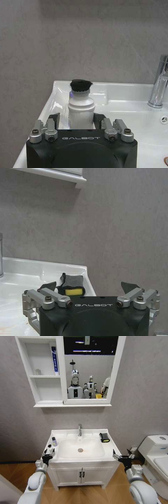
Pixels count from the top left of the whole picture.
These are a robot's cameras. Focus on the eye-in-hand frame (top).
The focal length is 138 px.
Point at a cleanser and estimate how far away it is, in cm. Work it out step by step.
Location: (80, 110)
Opposite edges: (68, 104), (94, 104)
Span in pixels = 94 - 68 = 26 px
Real span: about 3.8 cm
Depth = focal length * real span / span in pixels = 138 * 3.8 / 26 = 20.2 cm
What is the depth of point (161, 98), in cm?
50.6
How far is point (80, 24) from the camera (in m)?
0.520
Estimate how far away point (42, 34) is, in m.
0.533
